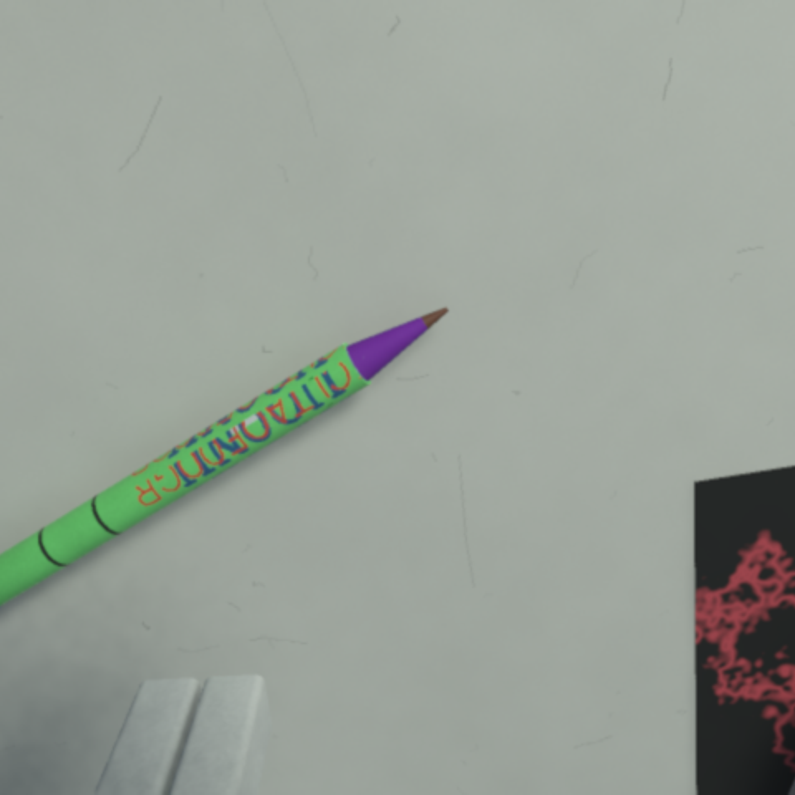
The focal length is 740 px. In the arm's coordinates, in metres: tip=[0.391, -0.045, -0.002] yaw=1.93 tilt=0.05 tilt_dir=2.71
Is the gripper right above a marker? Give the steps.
Marker: pixel (174, 474)
Spot straight below the gripper: (269, 483)
Offset right in the picture ~ -0.019 m
Offset up in the picture ~ 0.009 m
Picture right, in the arm's axes = (cos(yaw), sin(yaw)) = (cos(1.93), sin(1.93)) = (-0.352, 0.936)
Picture up, in the arm's axes = (-sin(yaw), cos(yaw)) = (-0.936, -0.352)
Move = offset right * picture right + offset up * picture up = -0.019 * (-0.352, 0.936) + 0.009 * (-0.936, -0.352) = (-0.002, -0.021) m
Goal = tip + move = (0.391, -0.045) + (-0.002, -0.021) = (0.389, -0.066) m
Distance to move = sqrt((-0.002)**2 + (-0.021)**2) = 0.021 m
Lined up (within 0.02 m)? 0.021 >= 0.02, so no
